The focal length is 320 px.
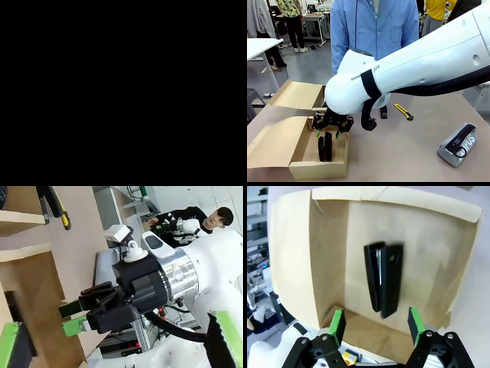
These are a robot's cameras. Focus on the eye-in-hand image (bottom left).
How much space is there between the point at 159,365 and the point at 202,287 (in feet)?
1.901

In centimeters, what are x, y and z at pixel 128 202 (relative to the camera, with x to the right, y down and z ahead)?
(4.8, -51.2, 215.0)

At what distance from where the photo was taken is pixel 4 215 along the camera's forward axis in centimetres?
41.8

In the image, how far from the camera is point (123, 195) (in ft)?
7.071

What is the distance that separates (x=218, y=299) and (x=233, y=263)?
6.7 centimetres

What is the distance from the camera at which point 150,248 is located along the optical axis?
52.4 cm

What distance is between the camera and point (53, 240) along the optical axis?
2.522 ft

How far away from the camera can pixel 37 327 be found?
593 millimetres

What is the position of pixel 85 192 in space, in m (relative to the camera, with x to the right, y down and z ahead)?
(-0.131, -0.303, 1.116)

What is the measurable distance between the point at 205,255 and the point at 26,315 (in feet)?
1.111

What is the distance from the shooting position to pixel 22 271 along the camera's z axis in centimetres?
58.1

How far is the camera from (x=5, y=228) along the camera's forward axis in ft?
1.581

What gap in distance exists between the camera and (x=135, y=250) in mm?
499

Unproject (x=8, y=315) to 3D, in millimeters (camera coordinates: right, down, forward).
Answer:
(-143, 52, 389)

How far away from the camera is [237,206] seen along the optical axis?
128.91 inches
